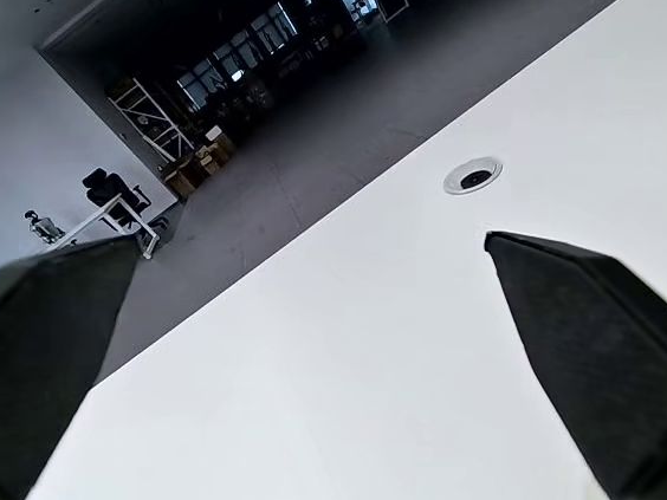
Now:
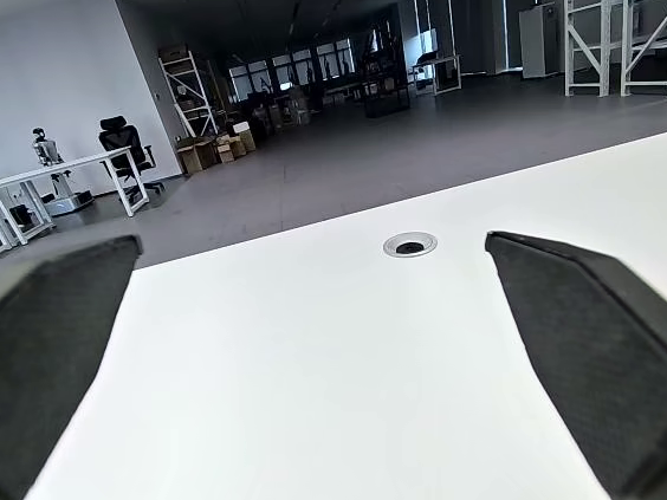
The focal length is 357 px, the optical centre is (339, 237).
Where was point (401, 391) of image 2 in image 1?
hidden
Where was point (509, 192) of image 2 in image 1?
[540, 86]
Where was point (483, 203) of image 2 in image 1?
[519, 109]
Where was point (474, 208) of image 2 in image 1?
[514, 117]
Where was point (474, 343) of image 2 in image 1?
hidden
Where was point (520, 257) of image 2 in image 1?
on the gripper
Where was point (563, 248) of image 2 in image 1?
on the gripper
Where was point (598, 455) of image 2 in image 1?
on the gripper
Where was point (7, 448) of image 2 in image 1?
on the gripper
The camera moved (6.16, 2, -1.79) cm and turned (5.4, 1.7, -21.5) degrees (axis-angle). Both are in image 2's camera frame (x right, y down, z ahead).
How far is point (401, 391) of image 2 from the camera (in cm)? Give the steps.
Same point in image 1: hidden, so can't triangulate
Depth ≈ 24.4 cm
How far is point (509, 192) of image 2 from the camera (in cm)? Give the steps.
Same point in image 1: (540, 86)
Lens distortion: small
Without the rotation = (540, 86) rotated by (-5.4, -1.7, 21.5) degrees = (555, 203)
Disparity in x = 555 − 509 = 46 px
Pixels from centre = 555 − 339 = 216 px
Depth = (focal length × move right − pixels from centre × move ahead) / disparity = (357 × 6.16 − 216 × (-1.79)) / 46 = (2199.12 − (-386.64)) / 46 = 2585.76 / 46 = 56.2 cm
